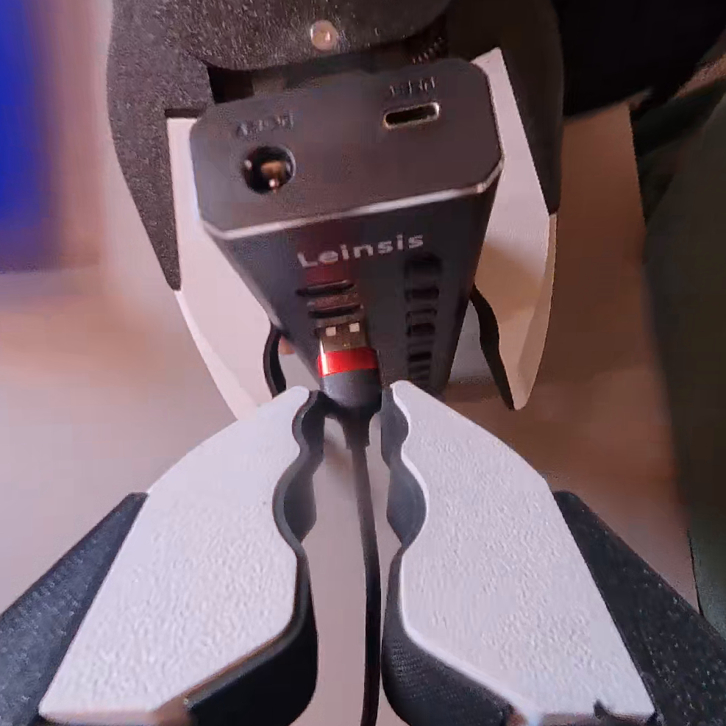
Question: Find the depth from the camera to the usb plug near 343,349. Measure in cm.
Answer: That's 13.9 cm.

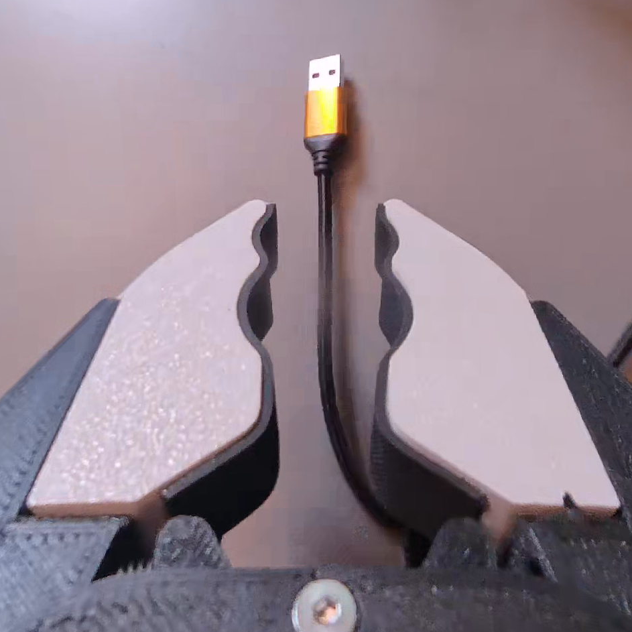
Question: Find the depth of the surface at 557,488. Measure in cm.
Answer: That's 6.7 cm.

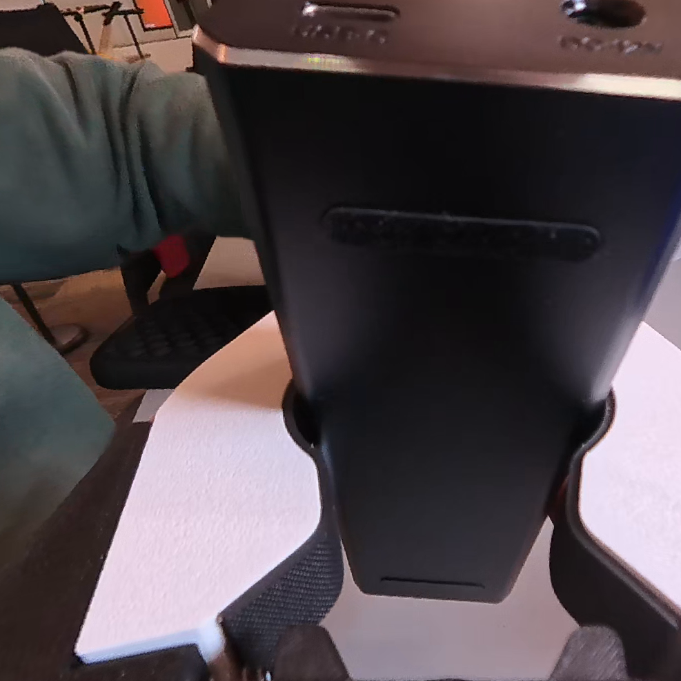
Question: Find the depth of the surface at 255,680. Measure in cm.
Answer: That's 7.3 cm.

